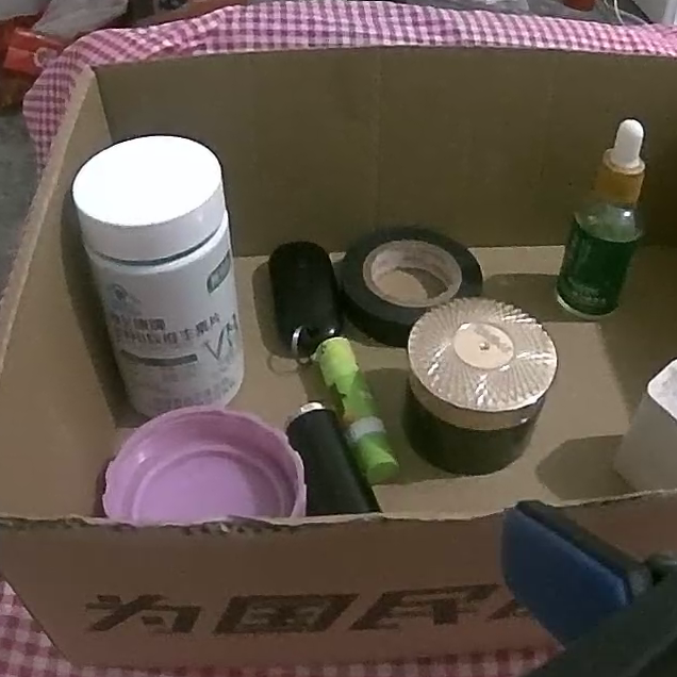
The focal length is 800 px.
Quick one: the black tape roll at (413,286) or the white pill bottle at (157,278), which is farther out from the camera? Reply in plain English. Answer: Depth comparison of the white pill bottle at (157,278) and the black tape roll at (413,286): the farther is the black tape roll.
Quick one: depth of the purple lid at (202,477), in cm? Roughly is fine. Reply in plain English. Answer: The camera is separated from the purple lid at (202,477) by 30cm.
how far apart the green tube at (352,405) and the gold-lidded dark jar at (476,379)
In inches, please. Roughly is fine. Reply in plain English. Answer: The distance from the green tube at (352,405) to the gold-lidded dark jar at (476,379) is 2in.
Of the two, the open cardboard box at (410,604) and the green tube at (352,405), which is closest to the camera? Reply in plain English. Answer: Out of the open cardboard box at (410,604) and the green tube at (352,405), closest to the camera is the open cardboard box.
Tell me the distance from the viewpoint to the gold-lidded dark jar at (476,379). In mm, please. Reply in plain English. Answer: In camera coordinates, the gold-lidded dark jar at (476,379) has a depth of 283mm.
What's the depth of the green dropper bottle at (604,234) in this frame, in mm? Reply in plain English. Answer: The green dropper bottle at (604,234) is at a depth of 319mm.
